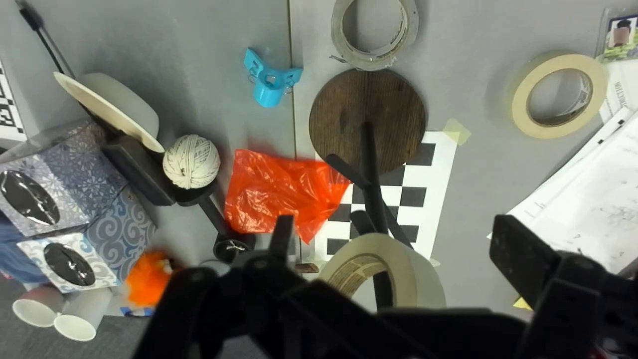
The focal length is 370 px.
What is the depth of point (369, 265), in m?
0.250
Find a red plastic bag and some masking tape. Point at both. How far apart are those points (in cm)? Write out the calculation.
Red plastic bag: at (280, 186), depth: about 59.1 cm
Masking tape: at (373, 253), depth: about 24.0 cm
Gap across the image: about 10.6 cm
Depth gap = 59.1 - 24.0 = 35.1 cm
Distance = sqrt(gap across the image^2 + depth gap^2) = sqrt(10.6^2 + 35.1^2) = 36.7 cm
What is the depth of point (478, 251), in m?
0.676
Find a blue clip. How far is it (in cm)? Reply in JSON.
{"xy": [269, 91], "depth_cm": 41.4}
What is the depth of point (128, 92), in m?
0.476
